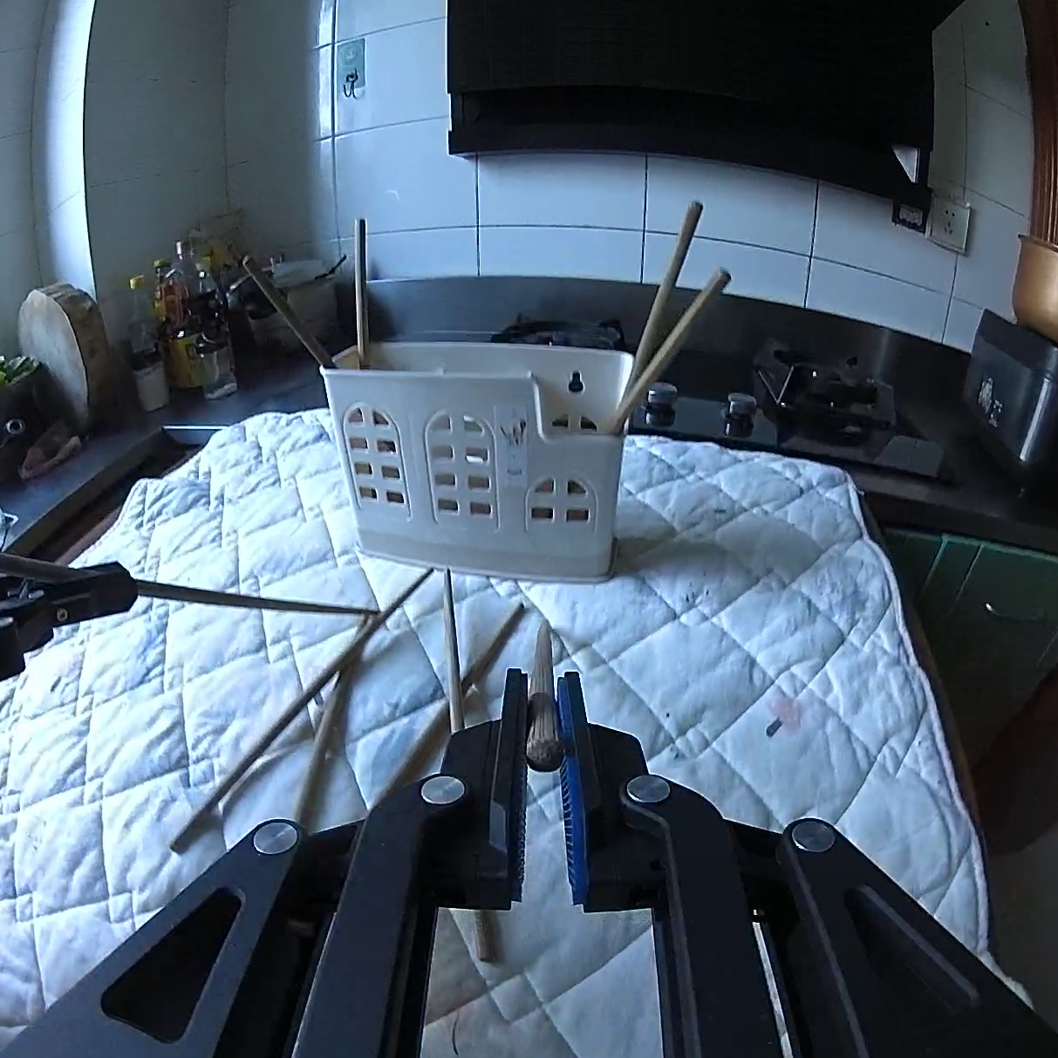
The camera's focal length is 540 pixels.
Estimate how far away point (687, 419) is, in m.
0.66
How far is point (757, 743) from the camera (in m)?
0.25
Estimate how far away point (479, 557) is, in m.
0.36
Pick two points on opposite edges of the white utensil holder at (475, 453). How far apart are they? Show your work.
True span: about 15.6 cm
Edges: (464, 570), (479, 342)
Span in pixels = sqrt((479 - 464)^2 + (570 - 342)^2) = 228 px
